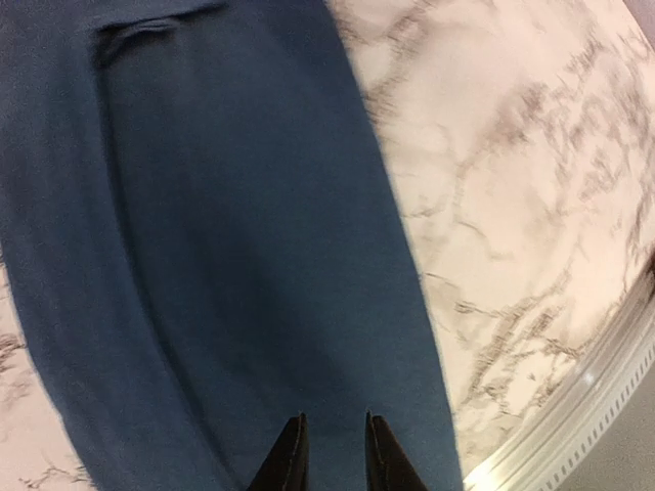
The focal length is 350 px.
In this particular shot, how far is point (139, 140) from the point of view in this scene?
6.80 inches

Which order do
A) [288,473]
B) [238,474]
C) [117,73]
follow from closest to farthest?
[288,473] < [117,73] < [238,474]

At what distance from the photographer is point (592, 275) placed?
0.798 ft

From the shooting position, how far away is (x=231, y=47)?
0.180m

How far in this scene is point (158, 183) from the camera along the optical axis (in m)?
0.176

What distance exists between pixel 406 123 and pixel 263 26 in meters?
0.112

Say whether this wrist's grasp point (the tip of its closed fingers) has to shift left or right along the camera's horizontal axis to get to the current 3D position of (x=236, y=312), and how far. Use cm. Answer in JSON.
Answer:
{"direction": "left", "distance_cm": 5.6}

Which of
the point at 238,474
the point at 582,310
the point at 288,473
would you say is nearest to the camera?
the point at 288,473

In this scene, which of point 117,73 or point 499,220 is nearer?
point 117,73

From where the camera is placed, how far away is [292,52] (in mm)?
188

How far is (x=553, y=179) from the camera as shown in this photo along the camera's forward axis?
0.763ft

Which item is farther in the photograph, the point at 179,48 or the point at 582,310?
the point at 582,310

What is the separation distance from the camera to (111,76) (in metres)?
0.166

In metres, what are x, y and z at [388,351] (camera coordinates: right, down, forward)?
(0.033, 0.061, 0.205)

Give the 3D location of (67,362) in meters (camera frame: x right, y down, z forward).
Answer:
(-0.171, 0.070, 0.168)

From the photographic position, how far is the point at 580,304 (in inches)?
9.49

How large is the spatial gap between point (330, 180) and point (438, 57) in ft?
0.415

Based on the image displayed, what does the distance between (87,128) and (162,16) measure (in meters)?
0.086

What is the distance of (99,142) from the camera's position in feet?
0.555

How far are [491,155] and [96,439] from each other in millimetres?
339

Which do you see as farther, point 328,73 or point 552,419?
point 552,419

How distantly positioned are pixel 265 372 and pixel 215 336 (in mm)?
36

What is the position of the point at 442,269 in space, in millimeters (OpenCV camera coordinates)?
(70, 11, 215)

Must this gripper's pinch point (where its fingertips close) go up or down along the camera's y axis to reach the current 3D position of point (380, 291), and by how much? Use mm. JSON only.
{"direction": "up", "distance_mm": 30}

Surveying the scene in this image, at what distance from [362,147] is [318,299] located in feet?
0.306

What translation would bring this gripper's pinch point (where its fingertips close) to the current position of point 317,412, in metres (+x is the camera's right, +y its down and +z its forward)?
(-0.011, 0.045, 0.104)

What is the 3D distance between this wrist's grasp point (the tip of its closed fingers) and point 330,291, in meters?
0.108
